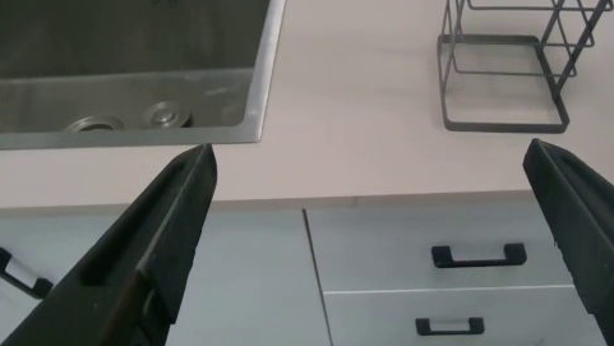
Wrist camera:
Ranking pixel (319, 338) and pixel (360, 197) by distance from the camera, which comes out farther? Reply in plain English. Pixel (319, 338).
what is distance of pixel (536, 252) to the camera
Reply in plain English. Close to 44.2 centimetres.
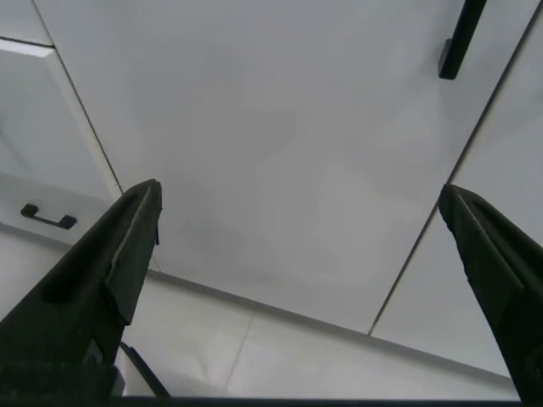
Ranking pixel (507, 289) and pixel (415, 265) by distance from the camera, which comes out farther? Reply in plain English. Pixel (415, 265).
what is distance of pixel (208, 247) to the camera
Reply in plain English. Close to 56.7 centimetres.
